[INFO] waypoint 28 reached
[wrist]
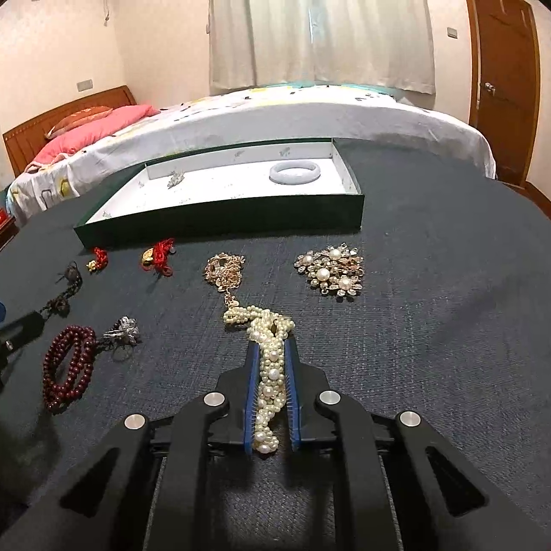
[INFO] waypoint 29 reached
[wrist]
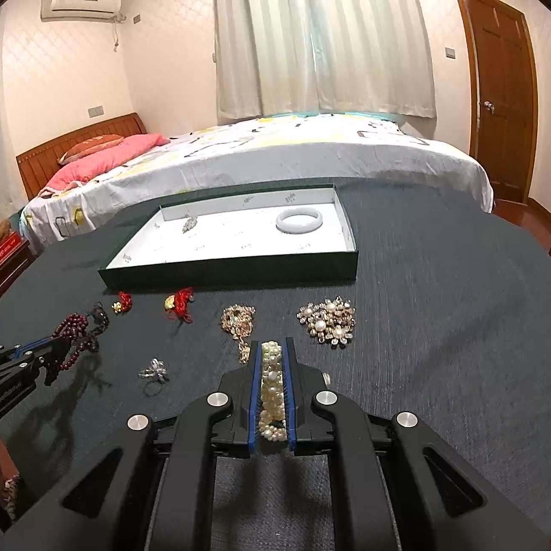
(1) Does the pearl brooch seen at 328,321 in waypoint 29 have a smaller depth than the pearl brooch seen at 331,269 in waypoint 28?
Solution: No
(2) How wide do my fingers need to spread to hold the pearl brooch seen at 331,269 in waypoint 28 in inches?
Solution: 1.7 inches
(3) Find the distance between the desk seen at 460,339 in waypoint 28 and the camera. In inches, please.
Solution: 5.2 inches
